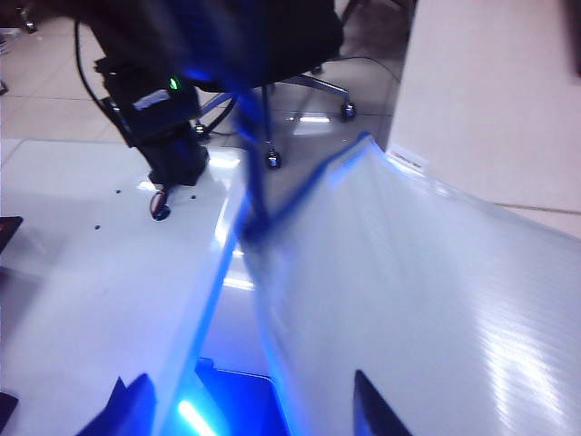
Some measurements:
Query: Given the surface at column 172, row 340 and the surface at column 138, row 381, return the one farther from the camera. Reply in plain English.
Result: That would be the surface at column 172, row 340.
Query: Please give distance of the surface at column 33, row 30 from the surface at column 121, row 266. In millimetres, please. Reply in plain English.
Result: I get 2998 mm.
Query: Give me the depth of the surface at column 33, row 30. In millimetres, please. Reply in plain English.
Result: Depth: 2665 mm.
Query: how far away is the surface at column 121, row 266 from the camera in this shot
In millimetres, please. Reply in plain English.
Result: Its depth is about 408 mm.
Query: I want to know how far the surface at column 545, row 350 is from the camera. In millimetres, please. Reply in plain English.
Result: 298 mm or so.
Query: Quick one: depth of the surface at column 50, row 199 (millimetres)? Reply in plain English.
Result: About 484 mm from the camera.
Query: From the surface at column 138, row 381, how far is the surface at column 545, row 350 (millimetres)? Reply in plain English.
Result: Roughly 305 mm in a straight line.
